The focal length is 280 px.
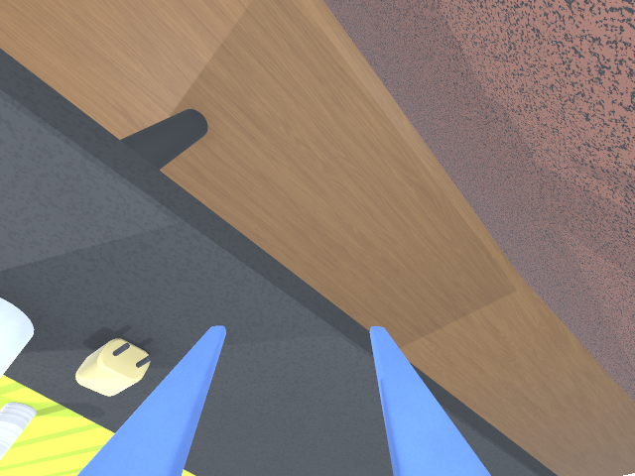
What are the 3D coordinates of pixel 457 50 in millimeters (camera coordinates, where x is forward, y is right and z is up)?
(234, 118, 158)

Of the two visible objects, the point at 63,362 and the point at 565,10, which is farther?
the point at 63,362

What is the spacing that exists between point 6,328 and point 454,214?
1181 millimetres

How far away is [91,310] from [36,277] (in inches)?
1.54

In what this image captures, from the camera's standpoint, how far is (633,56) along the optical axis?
0.106 meters

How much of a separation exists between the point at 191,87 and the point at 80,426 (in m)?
0.863

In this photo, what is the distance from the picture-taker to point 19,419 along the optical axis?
0.881 feet

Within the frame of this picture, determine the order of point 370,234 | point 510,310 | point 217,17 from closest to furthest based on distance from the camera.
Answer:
point 217,17
point 370,234
point 510,310

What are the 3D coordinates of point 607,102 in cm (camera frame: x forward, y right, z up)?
(13.2, 13.7, 6.4)

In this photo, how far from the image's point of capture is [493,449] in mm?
340

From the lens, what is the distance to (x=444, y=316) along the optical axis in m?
1.423

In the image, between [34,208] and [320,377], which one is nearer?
[34,208]

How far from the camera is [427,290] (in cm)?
131.8

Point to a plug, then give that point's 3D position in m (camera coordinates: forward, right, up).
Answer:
[113, 367], at (0.203, -0.149, -0.094)

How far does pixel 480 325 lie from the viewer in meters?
1.461

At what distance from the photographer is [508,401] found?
1.899m

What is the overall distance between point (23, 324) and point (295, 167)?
2.797 feet

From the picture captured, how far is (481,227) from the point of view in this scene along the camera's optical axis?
1.124 m
